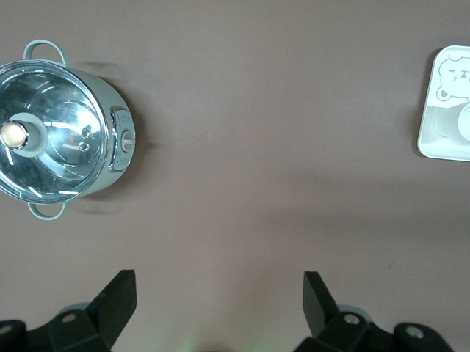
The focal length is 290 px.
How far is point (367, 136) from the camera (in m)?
0.59
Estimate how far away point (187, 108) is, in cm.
59.6
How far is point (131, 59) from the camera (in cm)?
58.3
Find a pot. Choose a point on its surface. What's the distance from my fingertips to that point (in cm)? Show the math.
Where the fingertips would meet: pixel (219, 286), depth ~ 16.4 cm
Pot: pixel (67, 132), depth ~ 56.3 cm
Ahead = object depth - fingertip depth = 56.3 - 16.4 = 39.9 cm
Right of the fingertips ~ -32.7 cm
Down from the fingertips ~ -15.6 cm
Straight-line distance = sqrt(ahead**2 + right**2 + down**2) = sqrt(39.9**2 + (-32.7)**2 + (-15.6)**2) = 53.9 cm
